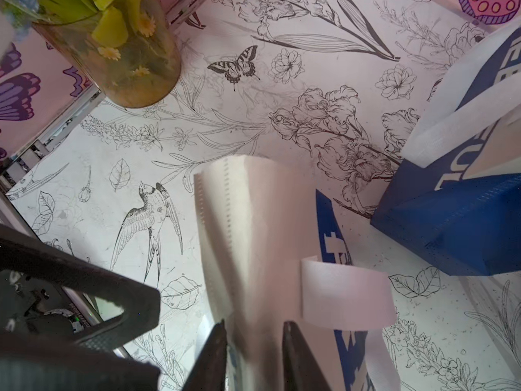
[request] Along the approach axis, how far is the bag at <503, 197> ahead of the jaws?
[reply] 0.121 m
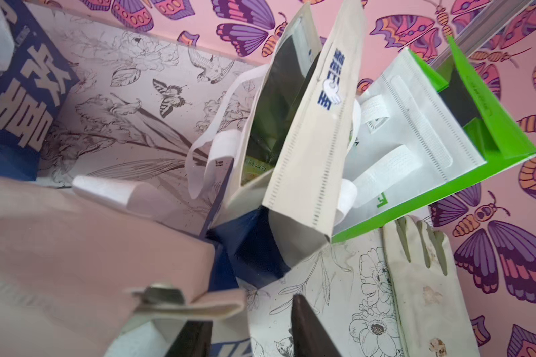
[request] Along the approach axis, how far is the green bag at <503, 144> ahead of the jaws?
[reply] 0.108 m
